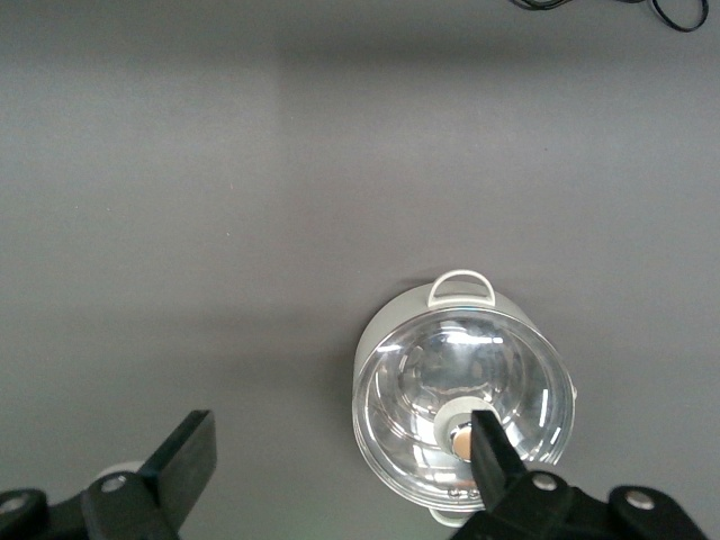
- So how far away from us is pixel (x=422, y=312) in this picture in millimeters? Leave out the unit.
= 462
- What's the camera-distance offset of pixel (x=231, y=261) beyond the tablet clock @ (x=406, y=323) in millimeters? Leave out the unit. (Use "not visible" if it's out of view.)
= not visible
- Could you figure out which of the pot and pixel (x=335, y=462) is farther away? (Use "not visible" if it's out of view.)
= pixel (x=335, y=462)
